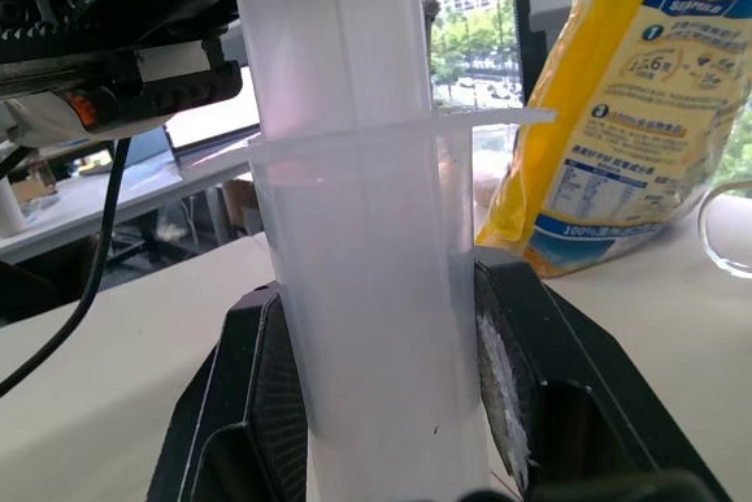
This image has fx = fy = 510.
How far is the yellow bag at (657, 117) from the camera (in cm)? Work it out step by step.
True size ≈ 12.8 cm
Edges: (541, 74), (726, 143)
Size in pixels = √((726 - 541)² + (143 - 74)²) = 197 px
Distance = focal length · true size / size in pixels = 510 · 12.8 / 197 = 33.1 cm
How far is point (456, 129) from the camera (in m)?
0.07
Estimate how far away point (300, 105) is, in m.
0.08
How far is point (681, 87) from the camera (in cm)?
29.7
